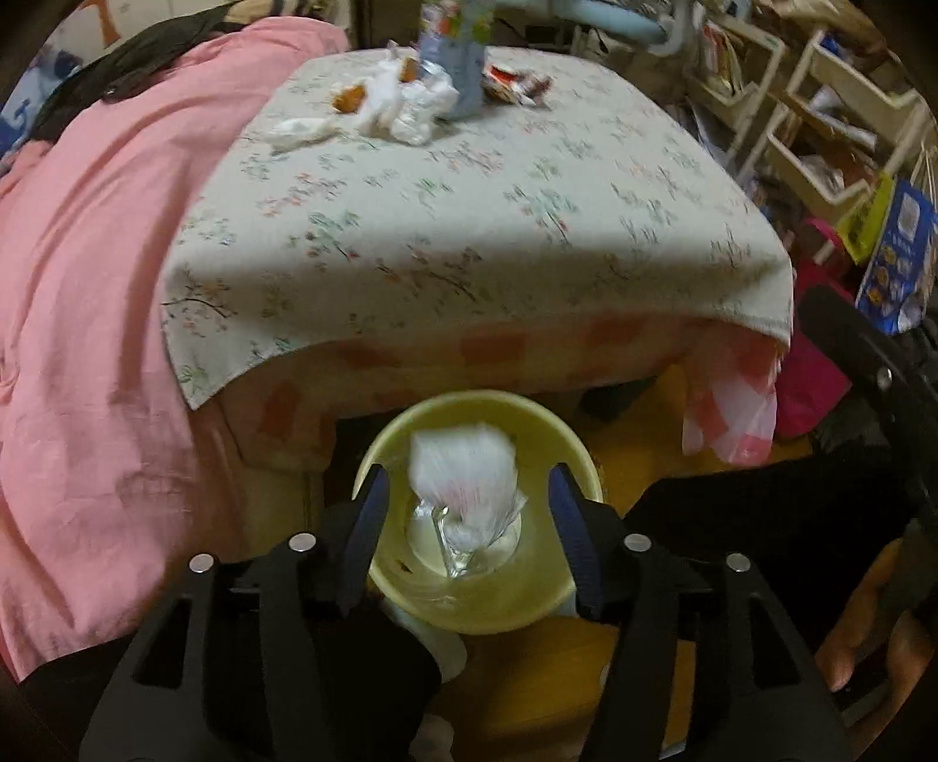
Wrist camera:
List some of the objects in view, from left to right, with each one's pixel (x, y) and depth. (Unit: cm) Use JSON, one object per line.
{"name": "white crumpled tissue", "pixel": [288, 135], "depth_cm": 22.8}
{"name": "white crumpled tissue", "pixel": [468, 475], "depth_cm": 27.4}
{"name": "red snack wrapper", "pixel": [523, 88], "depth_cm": 27.2}
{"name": "yellow plastic bin", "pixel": [537, 579], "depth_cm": 33.6}
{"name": "floral tablecloth", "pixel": [592, 206], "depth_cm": 20.4}

